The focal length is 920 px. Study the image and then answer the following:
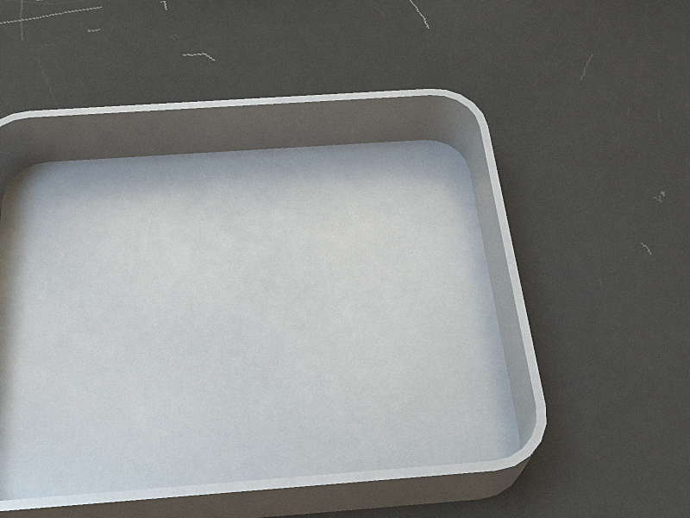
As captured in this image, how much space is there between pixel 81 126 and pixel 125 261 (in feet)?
0.125

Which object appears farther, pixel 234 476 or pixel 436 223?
pixel 436 223

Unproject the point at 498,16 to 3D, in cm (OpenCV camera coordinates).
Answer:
(4.9, -7.7, 29.3)

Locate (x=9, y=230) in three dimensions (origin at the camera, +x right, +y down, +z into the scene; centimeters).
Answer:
(-9.0, -0.8, 24.7)

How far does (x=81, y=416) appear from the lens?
22.1cm

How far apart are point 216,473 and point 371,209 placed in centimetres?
8.3

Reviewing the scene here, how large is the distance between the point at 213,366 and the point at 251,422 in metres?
0.018

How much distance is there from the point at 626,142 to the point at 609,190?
1.8 cm

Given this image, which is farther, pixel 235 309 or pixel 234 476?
pixel 235 309

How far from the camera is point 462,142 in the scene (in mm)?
258

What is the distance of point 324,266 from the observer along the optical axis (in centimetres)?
24.3

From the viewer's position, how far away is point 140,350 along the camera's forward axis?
23.0cm

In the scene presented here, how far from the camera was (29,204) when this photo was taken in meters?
0.251

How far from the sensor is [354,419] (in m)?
0.222

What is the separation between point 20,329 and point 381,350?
0.300ft

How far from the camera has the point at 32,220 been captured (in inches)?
9.78

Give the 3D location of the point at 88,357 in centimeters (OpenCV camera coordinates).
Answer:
(-6.4, 2.5, 22.9)

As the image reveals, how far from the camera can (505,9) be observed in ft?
0.967

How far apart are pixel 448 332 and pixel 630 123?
0.092 metres

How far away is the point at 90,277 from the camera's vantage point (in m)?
0.240
